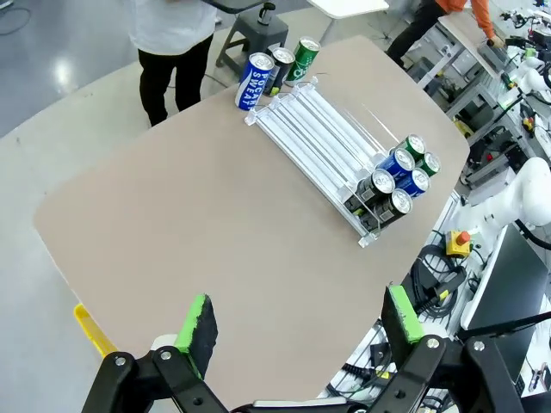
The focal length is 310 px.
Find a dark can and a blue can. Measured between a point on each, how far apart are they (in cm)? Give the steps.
Dark can: at (284, 58), depth ≈ 63.0 cm
Blue can: at (399, 163), depth ≈ 57.7 cm
Gap across the image ≈ 33.0 cm
Depth gap = 63.0 - 57.7 = 5.3 cm
Distance = √(gap across the image² + depth gap²) = √(33.0² + 5.3²) = 33.4 cm
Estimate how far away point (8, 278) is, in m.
1.023
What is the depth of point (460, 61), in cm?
295.0
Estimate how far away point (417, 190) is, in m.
0.582
